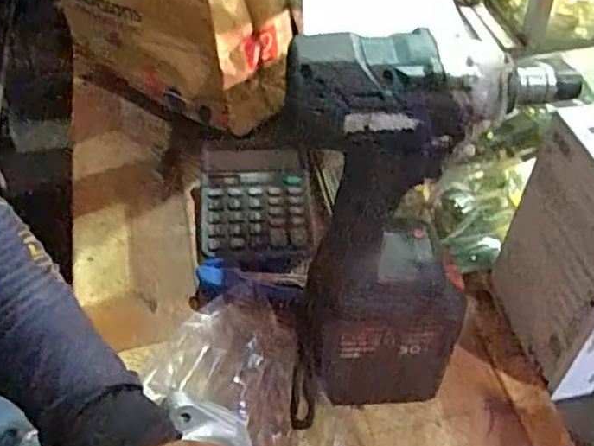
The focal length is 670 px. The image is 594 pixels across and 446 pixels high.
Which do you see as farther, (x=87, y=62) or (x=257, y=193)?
(x=87, y=62)

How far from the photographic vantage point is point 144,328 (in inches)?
24.57

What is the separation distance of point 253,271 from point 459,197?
22.2 centimetres

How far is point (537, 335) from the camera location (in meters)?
0.59

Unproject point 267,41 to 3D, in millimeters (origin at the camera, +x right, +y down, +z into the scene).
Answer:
(-34, -209, 768)

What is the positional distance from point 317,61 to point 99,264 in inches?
16.81

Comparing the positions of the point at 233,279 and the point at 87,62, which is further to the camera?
the point at 87,62

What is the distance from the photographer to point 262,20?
0.76 metres

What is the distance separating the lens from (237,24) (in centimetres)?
73.1

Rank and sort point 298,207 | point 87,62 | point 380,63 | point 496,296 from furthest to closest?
point 87,62
point 298,207
point 496,296
point 380,63

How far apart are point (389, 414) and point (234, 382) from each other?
0.450 feet

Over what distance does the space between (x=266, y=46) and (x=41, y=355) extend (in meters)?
0.50

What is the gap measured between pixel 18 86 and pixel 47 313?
7.394 feet

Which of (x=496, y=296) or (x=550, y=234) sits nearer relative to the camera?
(x=550, y=234)

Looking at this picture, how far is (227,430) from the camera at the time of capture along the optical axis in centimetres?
45.7

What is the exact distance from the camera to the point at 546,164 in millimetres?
538

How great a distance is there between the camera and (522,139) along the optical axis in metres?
0.56

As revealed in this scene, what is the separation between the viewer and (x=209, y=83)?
2.561ft

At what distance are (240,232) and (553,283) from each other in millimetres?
315

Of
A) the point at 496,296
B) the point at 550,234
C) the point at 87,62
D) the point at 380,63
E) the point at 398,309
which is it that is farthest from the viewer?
the point at 87,62

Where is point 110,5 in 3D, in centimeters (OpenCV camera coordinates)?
(-22.1, -25.8, 79.4)

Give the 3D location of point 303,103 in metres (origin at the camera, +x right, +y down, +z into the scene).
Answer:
(0.003, -0.067, 0.372)

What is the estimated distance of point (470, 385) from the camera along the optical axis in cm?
59.1
